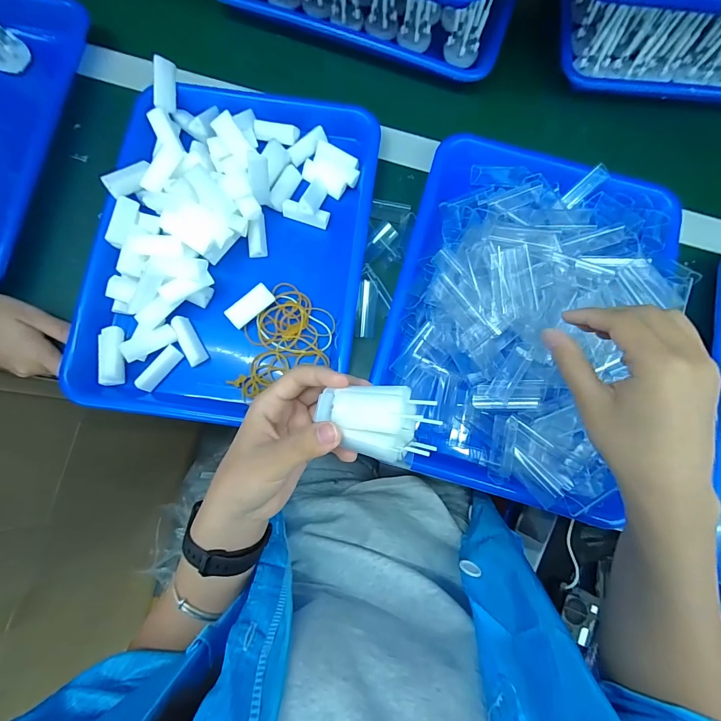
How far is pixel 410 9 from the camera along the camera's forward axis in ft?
1.297

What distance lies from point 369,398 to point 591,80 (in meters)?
0.466

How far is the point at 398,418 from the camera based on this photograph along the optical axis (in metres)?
0.216

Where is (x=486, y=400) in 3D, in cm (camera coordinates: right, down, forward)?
(11.3, 3.6, 33.4)

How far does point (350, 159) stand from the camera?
0.380 meters

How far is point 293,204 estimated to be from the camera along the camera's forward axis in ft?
1.187

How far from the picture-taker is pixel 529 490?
31.2 centimetres

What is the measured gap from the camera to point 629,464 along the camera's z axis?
0.225m

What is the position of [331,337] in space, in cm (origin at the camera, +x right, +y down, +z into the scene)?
(-2.8, -2.3, 36.1)

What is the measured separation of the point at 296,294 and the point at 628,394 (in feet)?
0.914

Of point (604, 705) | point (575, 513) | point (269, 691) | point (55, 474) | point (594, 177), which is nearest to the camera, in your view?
point (269, 691)

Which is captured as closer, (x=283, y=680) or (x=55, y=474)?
(x=283, y=680)

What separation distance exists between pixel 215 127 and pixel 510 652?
49.1 centimetres

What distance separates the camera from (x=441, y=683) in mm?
229

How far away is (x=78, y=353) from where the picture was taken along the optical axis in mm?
331

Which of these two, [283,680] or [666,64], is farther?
[666,64]

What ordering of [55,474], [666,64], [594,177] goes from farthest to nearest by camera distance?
1. [55,474]
2. [666,64]
3. [594,177]

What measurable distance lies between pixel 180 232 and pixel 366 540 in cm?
35.0

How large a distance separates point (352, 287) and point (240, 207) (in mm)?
124

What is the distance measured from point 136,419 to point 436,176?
2.028 feet

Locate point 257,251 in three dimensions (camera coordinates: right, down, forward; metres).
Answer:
(-0.101, -0.106, 0.364)

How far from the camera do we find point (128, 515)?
657 millimetres

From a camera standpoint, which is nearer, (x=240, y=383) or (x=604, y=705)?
(x=604, y=705)
